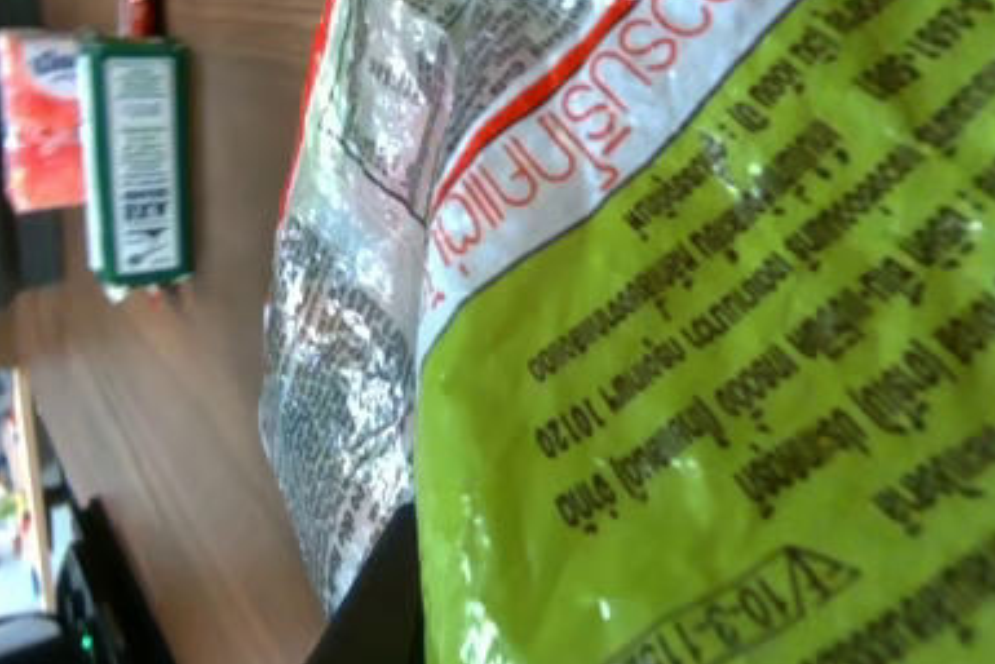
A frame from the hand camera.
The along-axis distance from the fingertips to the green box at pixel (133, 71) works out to 22.2 centimeters.
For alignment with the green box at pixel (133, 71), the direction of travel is left.
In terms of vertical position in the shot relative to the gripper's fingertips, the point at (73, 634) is further down.
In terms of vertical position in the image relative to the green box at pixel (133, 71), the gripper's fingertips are further down.
